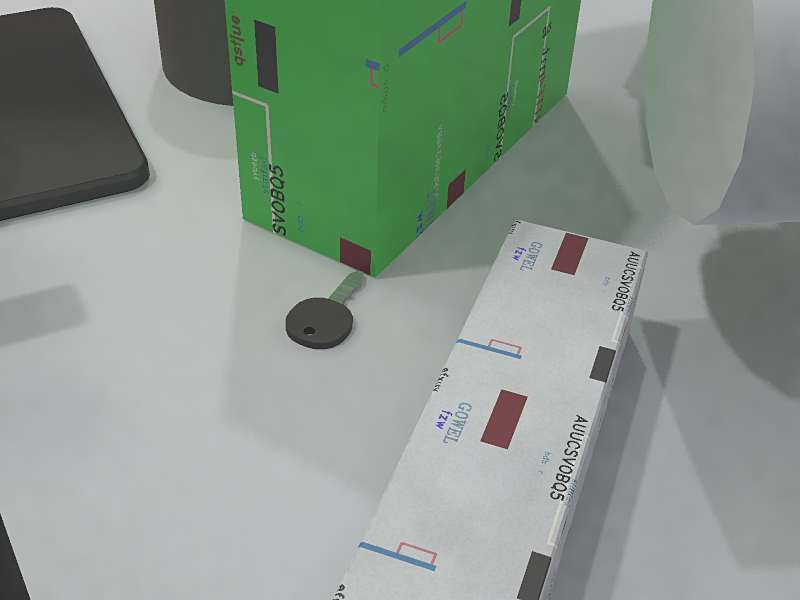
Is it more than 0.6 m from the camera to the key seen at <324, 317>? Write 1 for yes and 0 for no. 0
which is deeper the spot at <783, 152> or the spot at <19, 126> the spot at <19, 126>
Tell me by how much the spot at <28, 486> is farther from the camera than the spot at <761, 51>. 0.046 m
